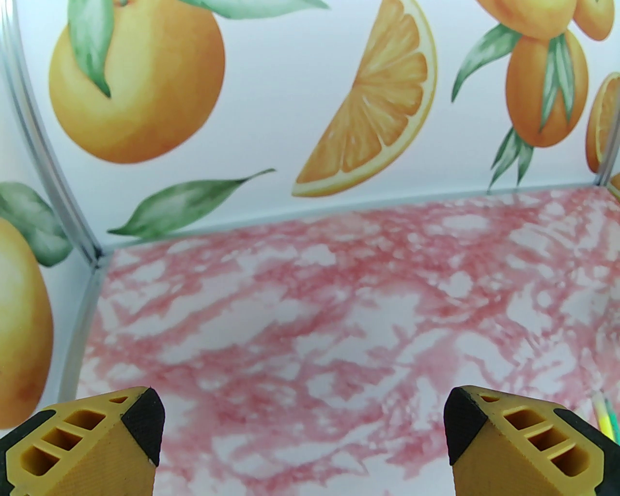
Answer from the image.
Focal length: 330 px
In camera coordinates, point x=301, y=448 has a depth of 262 mm.
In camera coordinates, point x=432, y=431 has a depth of 258 mm.
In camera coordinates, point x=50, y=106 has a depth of 337 mm.
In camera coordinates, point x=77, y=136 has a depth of 382 mm.
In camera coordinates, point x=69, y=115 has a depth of 357 mm.
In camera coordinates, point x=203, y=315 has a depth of 384 mm.
